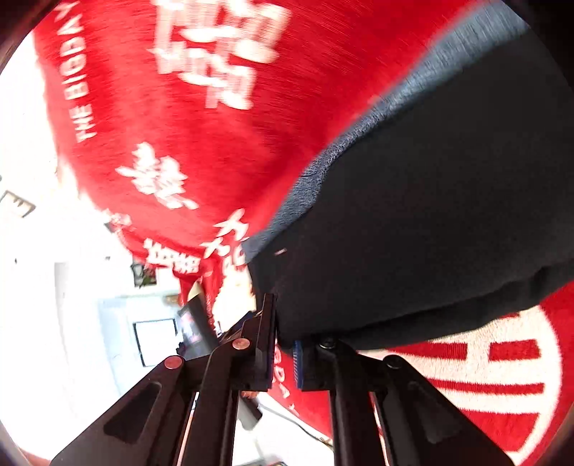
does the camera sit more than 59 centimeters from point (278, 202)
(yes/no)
No
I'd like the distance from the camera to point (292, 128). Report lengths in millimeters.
Estimated at 218 millimeters.
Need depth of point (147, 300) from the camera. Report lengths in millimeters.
3492 millimeters or so.
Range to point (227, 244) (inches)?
Approximately 24.1 inches.
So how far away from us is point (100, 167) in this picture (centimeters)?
Roughly 36.4 centimeters from the viewpoint.
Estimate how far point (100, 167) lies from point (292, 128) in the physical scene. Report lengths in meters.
0.465 meters
